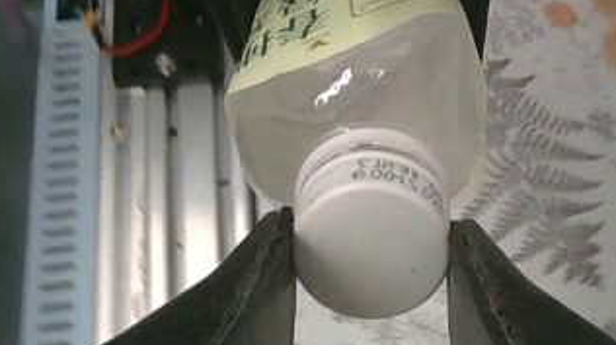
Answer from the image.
From this view, does the white cap at pixel [369, 195] appear narrower than 4.9 centimetres? Format: JSON -> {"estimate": true}
In the image, does the white cap at pixel [369, 195] appear up or down from the bottle? Format: JSON -> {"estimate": "down"}
